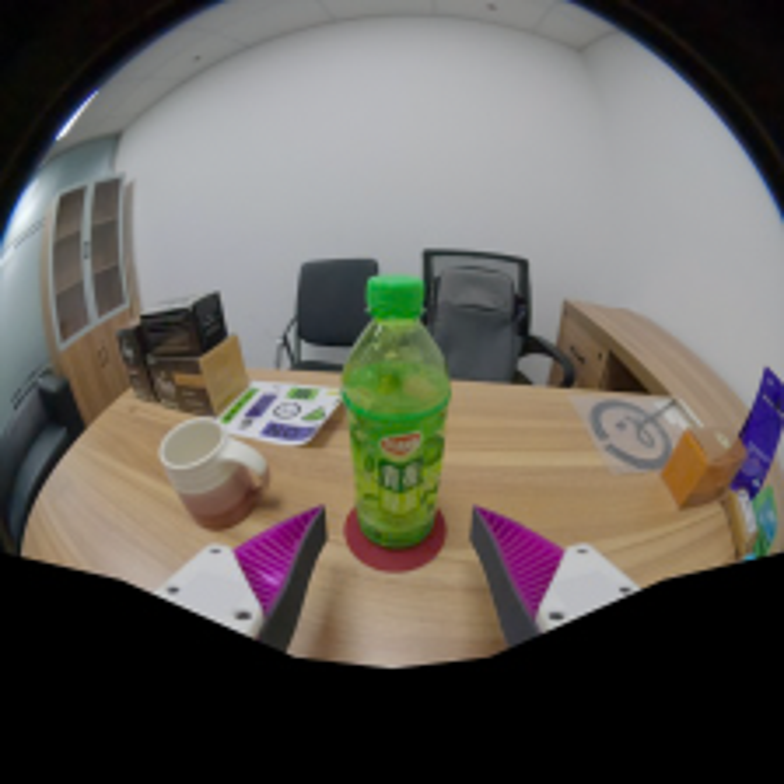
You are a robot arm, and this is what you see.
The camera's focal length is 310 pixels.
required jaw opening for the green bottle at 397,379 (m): 0.05
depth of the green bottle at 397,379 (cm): 15
